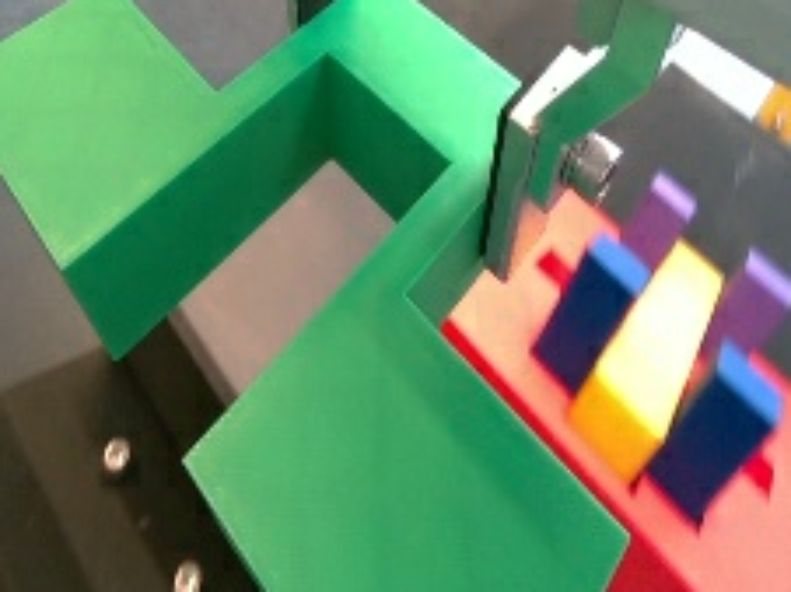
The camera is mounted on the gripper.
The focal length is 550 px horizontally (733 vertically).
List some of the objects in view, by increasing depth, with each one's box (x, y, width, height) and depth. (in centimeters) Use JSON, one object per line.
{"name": "blue block", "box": [648, 343, 132, 179], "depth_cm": 24.4}
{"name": "yellow block", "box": [570, 242, 151, 241], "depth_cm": 25.6}
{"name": "blue block", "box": [532, 235, 119, 157], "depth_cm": 26.8}
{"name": "purple block", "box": [620, 172, 76, 98], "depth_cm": 37.2}

